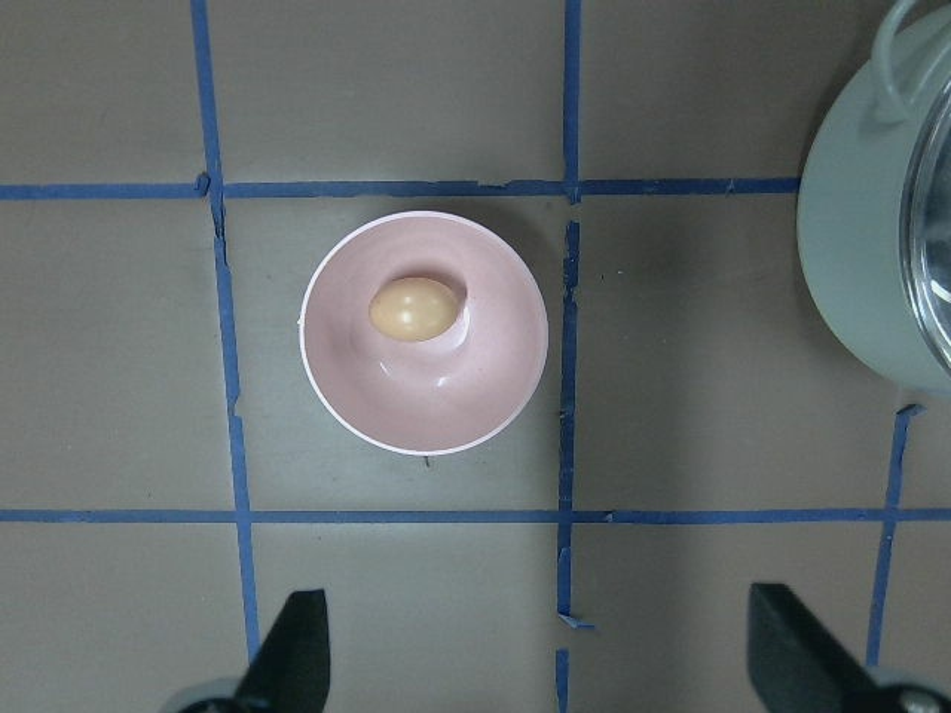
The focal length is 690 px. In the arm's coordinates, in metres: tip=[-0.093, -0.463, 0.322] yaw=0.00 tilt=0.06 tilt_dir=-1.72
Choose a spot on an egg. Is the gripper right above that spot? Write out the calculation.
Egg: at (413, 308)
Going straight down, the gripper lands at: (505, 370)
Offset right in the picture ≈ -0.058 m
Offset up in the picture ≈ 0.042 m
Picture right, in the arm's axes = (cos(yaw), sin(yaw)) = (cos(0.00), sin(0.00)) = (1.000, 0.000)
Picture up, in the arm's axes = (-sin(yaw), cos(yaw)) = (0.000, 1.000)
Move = offset right × picture right + offset up × picture up = -0.058 × (1.000, 0.000) + 0.042 × (0.000, 1.000) = (-0.058, 0.042) m
Goal = tip + move = (-0.093, -0.463) + (-0.058, 0.042) = (-0.151, -0.421) m
Length of the move = √((-0.058)² + 0.042²) = 0.072 m
Lined up (within 0.02 m)? 0.072 ≥ 0.02, so no
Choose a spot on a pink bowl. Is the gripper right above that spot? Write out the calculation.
Pink bowl: at (434, 397)
Going straight down, the gripper lands at: (505, 370)
Offset right in the picture ≈ -0.048 m
Offset up in the picture ≈ -0.021 m
Picture right, in the arm's axes = (cos(yaw), sin(yaw)) = (cos(0.00), sin(0.00)) = (1.000, 0.000)
Picture up, in the arm's axes = (-sin(yaw), cos(yaw)) = (0.000, 1.000)
Move = offset right × picture right + offset up × picture up = -0.048 × (1.000, 0.000) + (-0.021) × (0.000, 1.000) = (-0.048, -0.021) m
Goal = tip + move = (-0.093, -0.463) + (-0.048, -0.021) = (-0.141, -0.484) m
Length of the move = √((-0.048)² + (-0.021)²) = 0.052 m
Lined up (within 0.02 m)? 0.052 ≥ 0.02, so no
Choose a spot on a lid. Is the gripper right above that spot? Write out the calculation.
Lid: at (926, 207)
Going straight down, the gripper lands at: (505, 370)
Offset right in the picture ≈ 0.209 m
Offset up in the picture ≈ 0.096 m
Picture right, in the arm's axes = (cos(yaw), sin(yaw)) = (cos(0.00), sin(0.00)) = (1.000, 0.000)
Picture up, in the arm's axes = (-sin(yaw), cos(yaw)) = (0.000, 1.000)
Move = offset right × picture right + offset up × picture up = 0.209 × (1.000, 0.000) + 0.096 × (0.000, 1.000) = (0.209, 0.096) m
Goal = tip + move = (-0.093, -0.463) + (0.209, 0.096) = (0.116, -0.367) m
Length of the move = √(0.209² + 0.096²) = 0.230 m
Lined up (within 0.02 m)? 0.230 ≥ 0.02, so no
